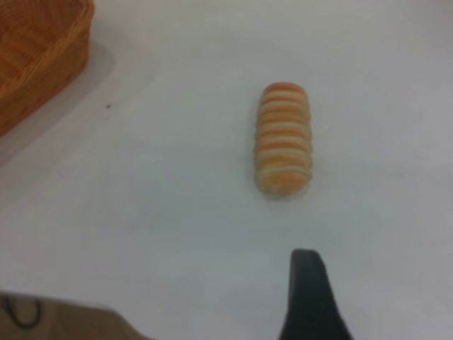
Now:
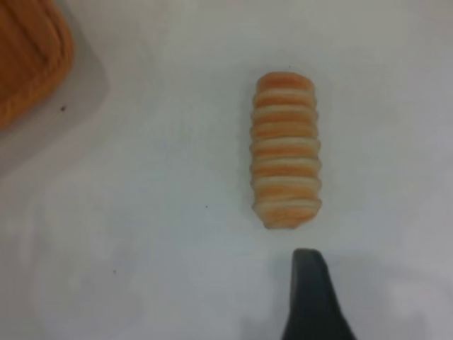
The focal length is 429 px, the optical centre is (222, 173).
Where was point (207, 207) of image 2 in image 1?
[216, 181]
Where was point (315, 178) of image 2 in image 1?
[306, 153]
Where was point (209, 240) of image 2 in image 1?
[216, 206]
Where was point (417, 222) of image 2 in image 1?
[392, 202]
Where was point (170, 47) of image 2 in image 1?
[196, 72]
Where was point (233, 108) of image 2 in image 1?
[243, 113]
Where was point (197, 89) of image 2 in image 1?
[215, 99]
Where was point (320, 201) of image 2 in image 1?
[310, 174]
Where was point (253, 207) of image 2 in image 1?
[255, 177]
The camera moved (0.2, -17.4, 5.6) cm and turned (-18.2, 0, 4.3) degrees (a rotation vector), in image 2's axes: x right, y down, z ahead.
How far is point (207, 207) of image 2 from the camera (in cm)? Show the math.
Same point in image 1: (216, 181)
Lens distortion: small
With the camera's turn undone = (216, 181) rotated by (18.2, 0, -4.3) degrees = (211, 41)
Disparity in y = 41 − 207 = -166 px
Pixels from centre = 41 − 173 = -132 px
Depth = (focal length × move down − pixels from centre × move ahead) ÷ disparity = (429 × (-17.4) − (-132) × 5.6) ÷ (-166) = (-7464.6 − (-739.2)) ÷ (-166) = -6725.4 ÷ (-166) = 40.5 cm
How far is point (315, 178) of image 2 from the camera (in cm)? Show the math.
Same point in image 1: (306, 153)
Lens distortion: small
With the camera's turn undone = (306, 153) rotated by (18.2, 0, -4.3) degrees = (305, 3)
Disparity in y = 3 − 178 = -175 px
Pixels from centre = 3 − 173 = -170 px
Depth = (focal length × move down − pixels from centre × move ahead) ÷ disparity = (429 × (-17.4) − (-170) × 5.6) ÷ (-175) = (-7464.6 − (-952)) ÷ (-175) = -6512.6 ÷ (-175) = 37.2 cm
